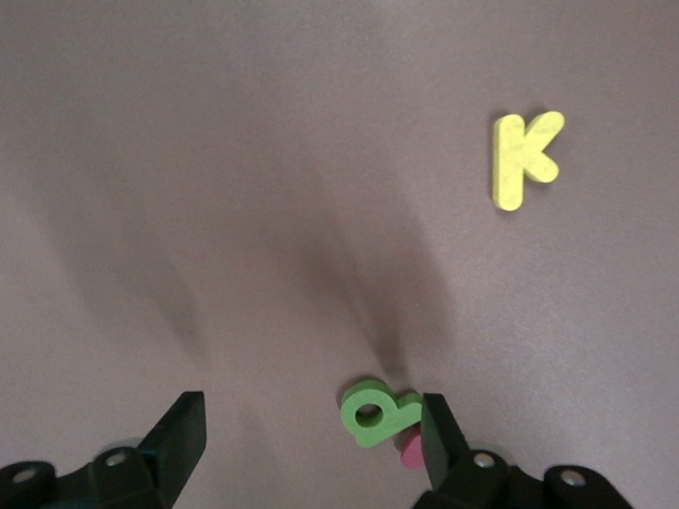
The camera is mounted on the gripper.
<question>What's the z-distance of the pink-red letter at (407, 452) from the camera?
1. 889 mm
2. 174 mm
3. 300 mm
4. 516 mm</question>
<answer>2.</answer>
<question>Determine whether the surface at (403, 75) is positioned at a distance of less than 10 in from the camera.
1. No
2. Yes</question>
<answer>2.</answer>
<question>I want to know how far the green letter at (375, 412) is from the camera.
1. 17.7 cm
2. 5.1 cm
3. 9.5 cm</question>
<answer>1.</answer>
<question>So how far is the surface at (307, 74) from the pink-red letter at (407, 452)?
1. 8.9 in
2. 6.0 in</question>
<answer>2.</answer>
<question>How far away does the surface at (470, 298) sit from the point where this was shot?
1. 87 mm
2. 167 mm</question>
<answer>2.</answer>
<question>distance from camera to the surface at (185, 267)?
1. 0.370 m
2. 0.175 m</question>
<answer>2.</answer>
